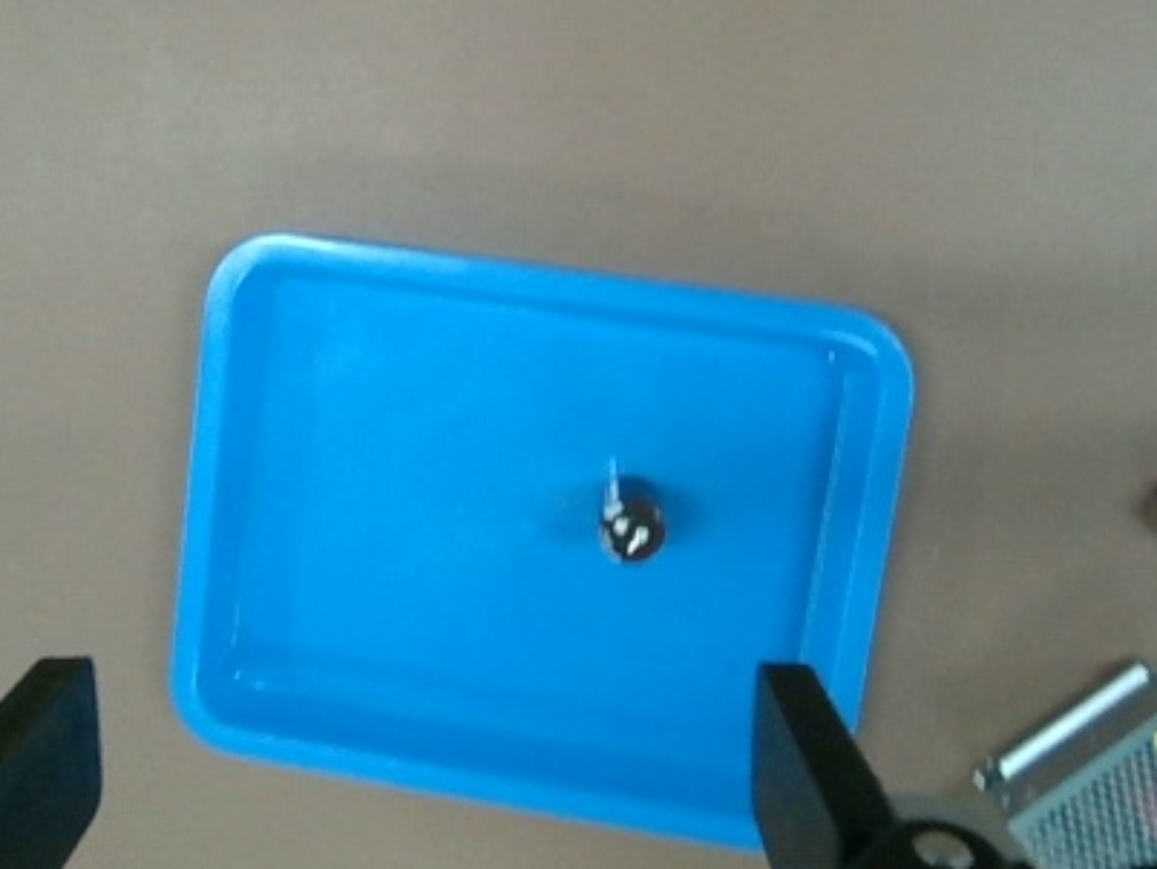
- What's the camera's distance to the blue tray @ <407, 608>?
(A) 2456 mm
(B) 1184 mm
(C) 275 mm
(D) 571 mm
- D
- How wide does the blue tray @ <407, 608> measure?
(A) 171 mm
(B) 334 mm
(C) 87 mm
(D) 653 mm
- B
